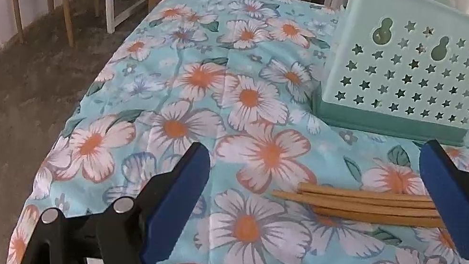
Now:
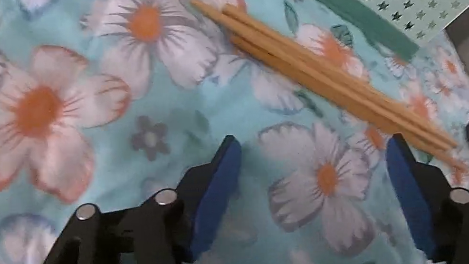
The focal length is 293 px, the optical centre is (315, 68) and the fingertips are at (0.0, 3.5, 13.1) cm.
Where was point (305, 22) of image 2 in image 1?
[366, 168]
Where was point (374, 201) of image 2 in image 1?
out of view
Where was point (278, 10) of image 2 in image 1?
[341, 168]
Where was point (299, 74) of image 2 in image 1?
[374, 216]
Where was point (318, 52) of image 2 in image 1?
[383, 189]
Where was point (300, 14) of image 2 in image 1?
[360, 164]
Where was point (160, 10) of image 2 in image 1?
[254, 215]
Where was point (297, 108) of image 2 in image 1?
[380, 248]
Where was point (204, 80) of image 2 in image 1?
[305, 255]
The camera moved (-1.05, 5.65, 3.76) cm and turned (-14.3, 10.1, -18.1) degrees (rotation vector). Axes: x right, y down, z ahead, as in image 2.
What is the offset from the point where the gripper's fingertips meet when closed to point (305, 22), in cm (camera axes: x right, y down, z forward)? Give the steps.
Same point in image 1: (366, 168)
Lens distortion: too large to triangulate
Estimated depth ≈ 19.5 cm
Right of the camera = (x - centre x) × depth / focal length = (305 - 315) × 19.5 / 293 = -0.7 cm
Down from the camera = (y - centre y) × depth / focal length = (22 - 68) × 19.5 / 293 = -3.1 cm
From the fingertips = (right, down, depth) - fingertips = (-0.7, -3.1, 19.5) - (0.0, 3.5, 13.1) = (-0.7, -6.6, 6.4) cm
Between the fingers? no
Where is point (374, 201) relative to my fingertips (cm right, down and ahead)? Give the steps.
Same point in image 1: out of view, so can't triangulate
Estimated depth ≈ 14.9 cm
Right of the camera ≈ 3.3 cm
Down from the camera ≈ 7.5 cm
From the fingertips = (right, down, depth) - fingertips = (3.3, 7.5, 14.9) - (0.0, 3.5, 13.1) = (3.3, 4.0, 1.8) cm
Between the fingers? no
